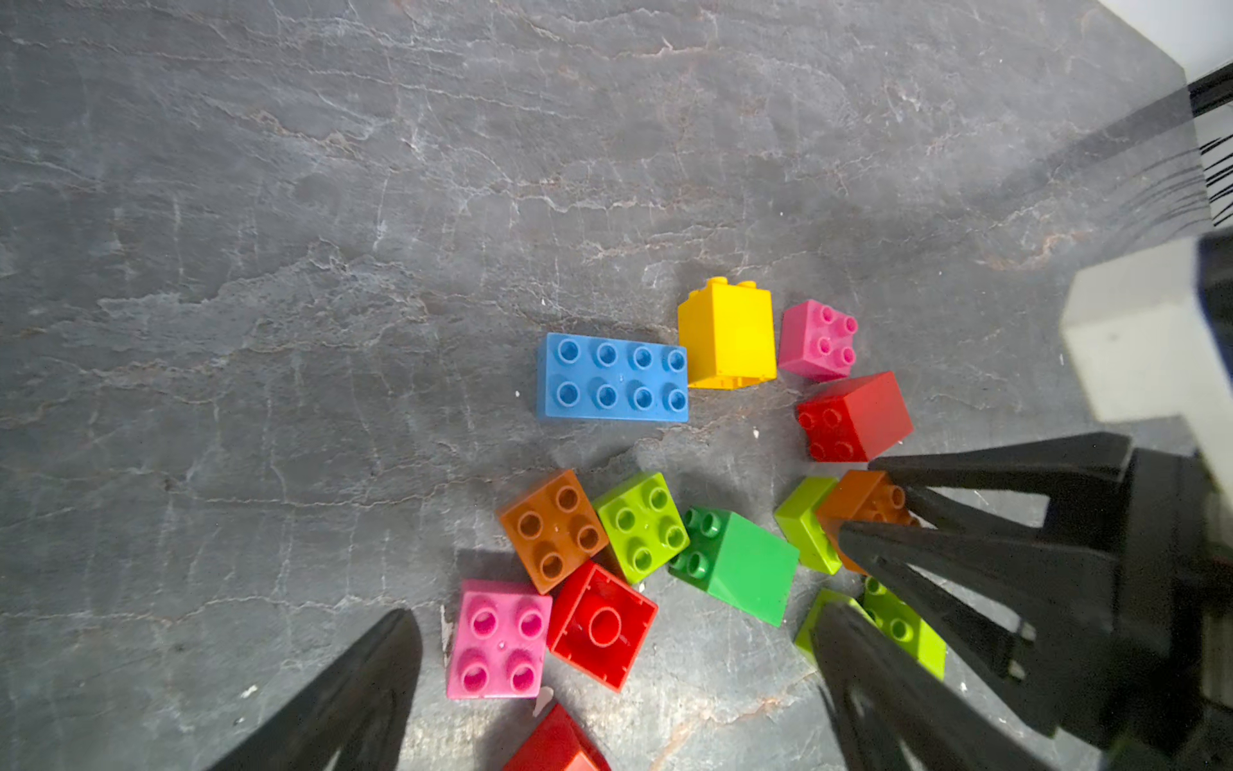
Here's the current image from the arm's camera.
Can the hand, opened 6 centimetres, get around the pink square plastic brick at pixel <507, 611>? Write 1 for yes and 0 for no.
1

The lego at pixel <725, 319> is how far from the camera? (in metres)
Somewhere near 0.188 metres.

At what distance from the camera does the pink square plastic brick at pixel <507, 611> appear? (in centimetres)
That's 15.2 centimetres.

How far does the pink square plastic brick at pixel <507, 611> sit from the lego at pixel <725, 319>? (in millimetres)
About 138 millimetres, straight-line.

